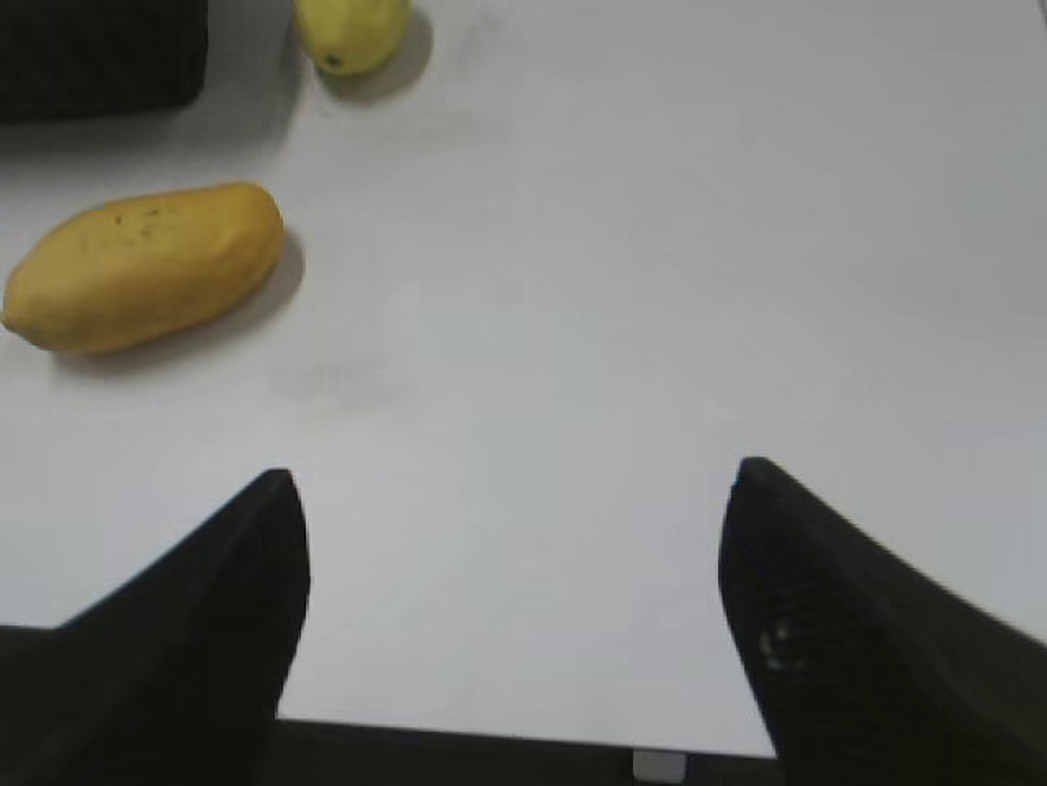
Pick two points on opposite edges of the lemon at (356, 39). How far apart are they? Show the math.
Physical size ≈ 5.1 cm
Edge pixels: (303, 39), (403, 39)
Size in the image = 403 − 303 = 100 px
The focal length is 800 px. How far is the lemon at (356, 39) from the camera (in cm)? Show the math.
Depth = focal length × physical size ÷ size in the image = 800 × 5.1 ÷ 100 = 40.8 cm
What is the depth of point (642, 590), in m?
0.331
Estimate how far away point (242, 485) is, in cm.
34.5
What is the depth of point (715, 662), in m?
0.319
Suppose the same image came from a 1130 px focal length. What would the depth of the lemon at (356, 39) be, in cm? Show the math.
Depth = focal length × physical size ÷ size in the image = 1130 × 5.1 ÷ 100 = 57.6 cm
